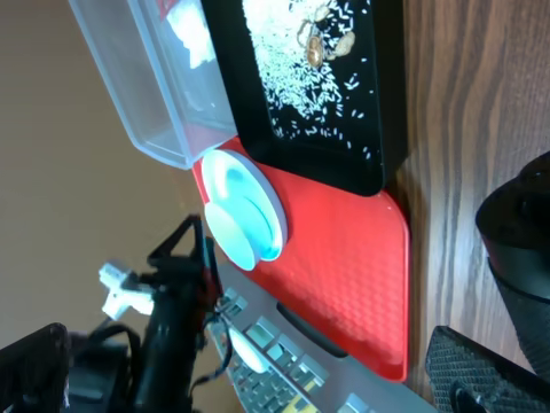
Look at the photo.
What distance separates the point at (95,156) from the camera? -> About 69.4 centimetres
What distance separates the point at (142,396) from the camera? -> About 32.3 centimetres
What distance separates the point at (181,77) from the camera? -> About 51.2 centimetres
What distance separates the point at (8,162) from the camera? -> About 60.1 centimetres
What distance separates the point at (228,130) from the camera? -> About 41.9 centimetres
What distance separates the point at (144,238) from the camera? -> About 80.7 centimetres
